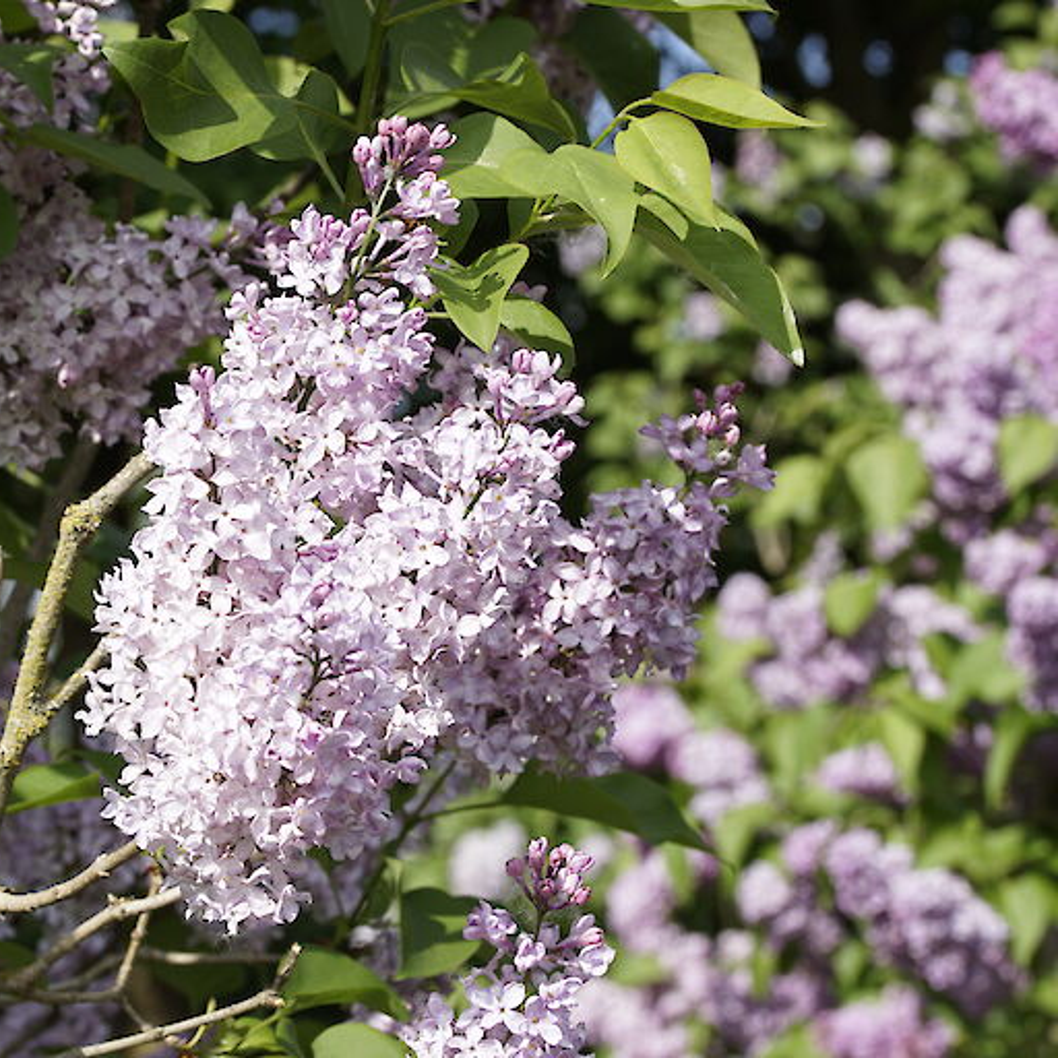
Estimate the distance between the camera and the green leaf at (x=203, y=87). I need it in mm. Answer: 660 mm
The branch at (x=38, y=660) — depth in mm? Answer: 645 mm
Camera distance of the lilac flower cluster at (x=375, y=561) in mm? Answer: 590 mm
Which is closer: the surface at (x=569, y=662), the dark green leaf at (x=610, y=804)? Answer: The surface at (x=569, y=662)
The surface at (x=265, y=325) is how far from the camera in mm? Answer: 598 mm
The surface at (x=193, y=129) is less than 1000 mm from camera, true? Yes or no? Answer: Yes
Distance between the lilac flower cluster at (x=375, y=561) and the dark green leaf at (x=610, y=804) please
I need it in mm. Answer: 199 mm
What depth does the camera see the surface at (x=344, y=346) at in mm? Answer: 598 mm
